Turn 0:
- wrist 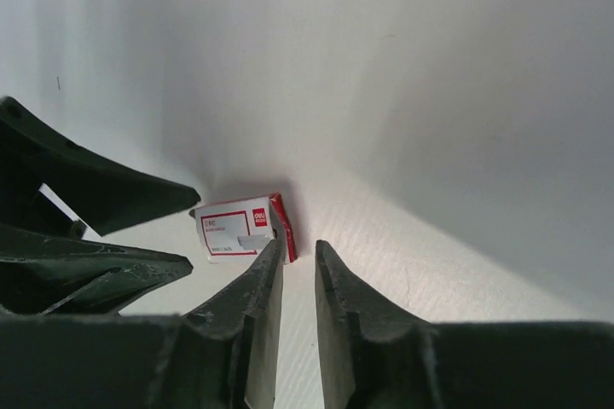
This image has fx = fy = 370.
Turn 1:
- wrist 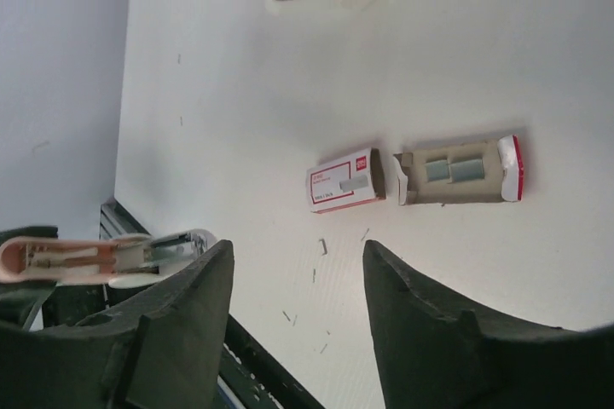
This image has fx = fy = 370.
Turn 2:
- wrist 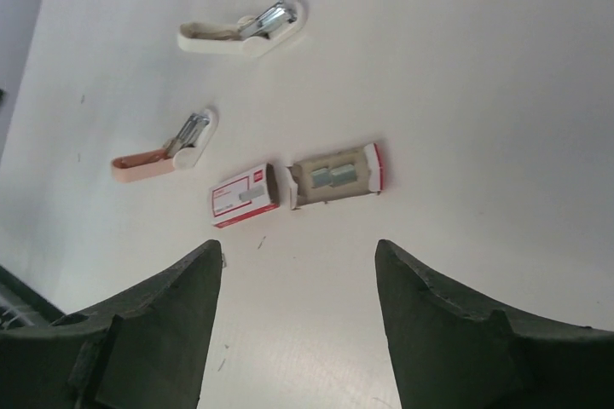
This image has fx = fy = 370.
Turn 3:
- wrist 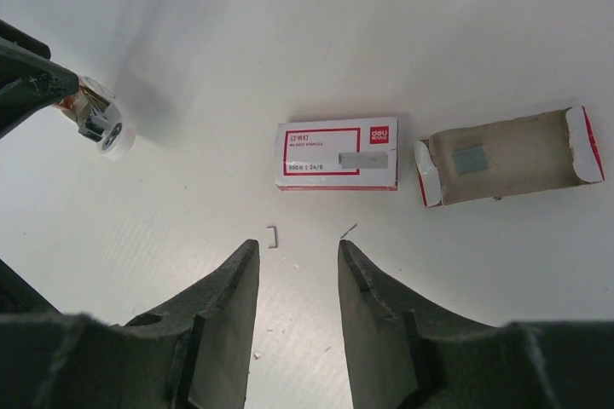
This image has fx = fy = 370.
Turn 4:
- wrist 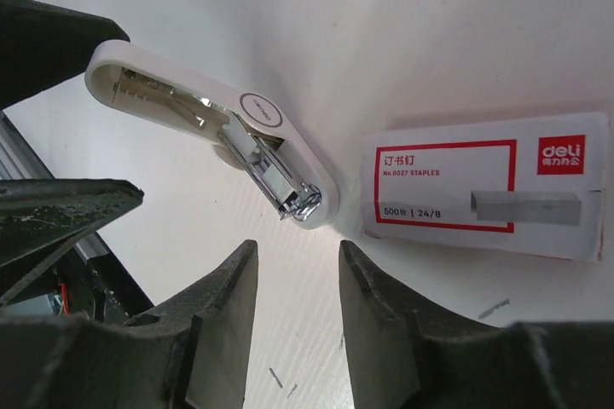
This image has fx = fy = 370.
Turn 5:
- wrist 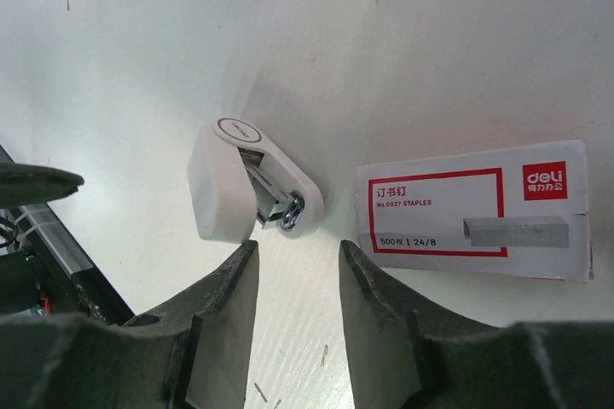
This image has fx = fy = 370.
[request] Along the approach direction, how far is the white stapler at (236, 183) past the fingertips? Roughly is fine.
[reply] 12 millimeters
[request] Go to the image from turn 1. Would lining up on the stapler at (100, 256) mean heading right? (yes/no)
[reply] No
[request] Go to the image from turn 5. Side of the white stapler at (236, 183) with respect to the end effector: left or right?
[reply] Left
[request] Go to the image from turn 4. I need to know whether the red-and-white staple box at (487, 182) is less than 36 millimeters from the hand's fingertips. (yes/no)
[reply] No
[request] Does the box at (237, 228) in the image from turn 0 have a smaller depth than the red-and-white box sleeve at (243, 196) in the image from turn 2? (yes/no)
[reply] Yes
